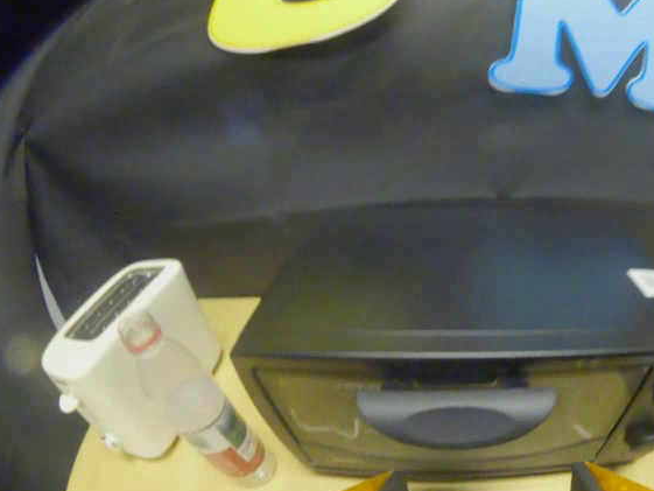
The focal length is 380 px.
depth check: the point at (612, 320) beyond the point at (294, 161)?
(A) No
(B) Yes
A
Of the two, the point at (618, 169) and the point at (225, 195), which one is farther back?
(A) the point at (618, 169)
(B) the point at (225, 195)
B
Distance from the point at (612, 320) to the point at (294, 161)?
(A) 12.2 inches
(B) 20.3 inches
B
Which object has the greater depth, the point at (339, 146) or the point at (557, 419)?
(A) the point at (339, 146)
(B) the point at (557, 419)
A
What's the z-distance of the point at (236, 180) from the camera?
(A) 24.4 inches
(B) 5.0 inches
(C) 14.4 inches
(D) 8.5 inches
A
what's the real distance the point at (225, 195) to the point at (618, 169)
(A) 39.3 inches
(B) 25.6 inches
B
Distance, the point at (236, 180) to the point at (557, 419)?
(A) 23.3 inches
(B) 10.8 inches
(C) 5.0 inches
(D) 50.2 inches
A
